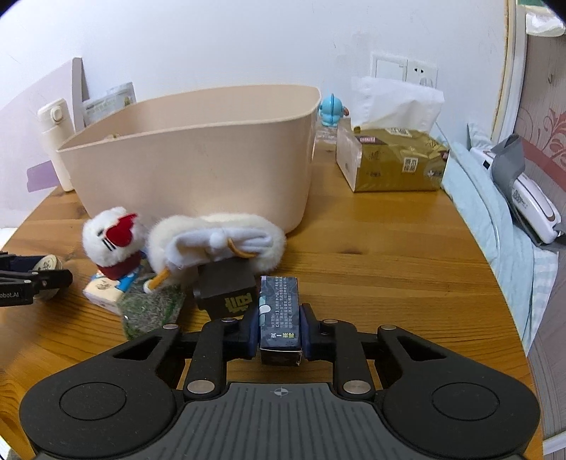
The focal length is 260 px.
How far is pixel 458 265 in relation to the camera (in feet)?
0.724

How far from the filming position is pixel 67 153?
0.191m

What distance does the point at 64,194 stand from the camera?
14.89 inches

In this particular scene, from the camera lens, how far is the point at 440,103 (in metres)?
0.257

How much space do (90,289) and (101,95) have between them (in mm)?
429

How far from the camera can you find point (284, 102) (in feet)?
1.047

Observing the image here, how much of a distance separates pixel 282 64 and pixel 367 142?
1.287 ft

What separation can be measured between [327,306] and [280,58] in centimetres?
56.5

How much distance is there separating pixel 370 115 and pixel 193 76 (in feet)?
1.583

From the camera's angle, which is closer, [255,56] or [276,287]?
[276,287]

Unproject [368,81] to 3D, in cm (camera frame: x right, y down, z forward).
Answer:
(10.2, -19.7, 25.4)

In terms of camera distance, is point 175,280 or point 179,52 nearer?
point 175,280

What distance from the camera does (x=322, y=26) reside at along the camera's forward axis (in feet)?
1.401

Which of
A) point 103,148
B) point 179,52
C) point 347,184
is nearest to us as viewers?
point 103,148

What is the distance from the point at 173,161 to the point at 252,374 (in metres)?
0.167

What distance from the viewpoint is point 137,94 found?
0.548m

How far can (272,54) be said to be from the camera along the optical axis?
486 millimetres

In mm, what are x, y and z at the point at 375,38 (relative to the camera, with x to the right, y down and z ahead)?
(215, -479, 431)

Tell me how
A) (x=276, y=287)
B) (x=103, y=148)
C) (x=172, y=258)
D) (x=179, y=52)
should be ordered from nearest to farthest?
(x=276, y=287) → (x=172, y=258) → (x=103, y=148) → (x=179, y=52)

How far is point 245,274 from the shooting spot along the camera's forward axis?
18.2cm

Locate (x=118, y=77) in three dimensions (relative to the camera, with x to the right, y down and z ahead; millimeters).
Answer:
(-446, -470, 507)

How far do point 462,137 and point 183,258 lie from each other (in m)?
0.761

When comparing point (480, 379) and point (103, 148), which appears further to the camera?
point (103, 148)
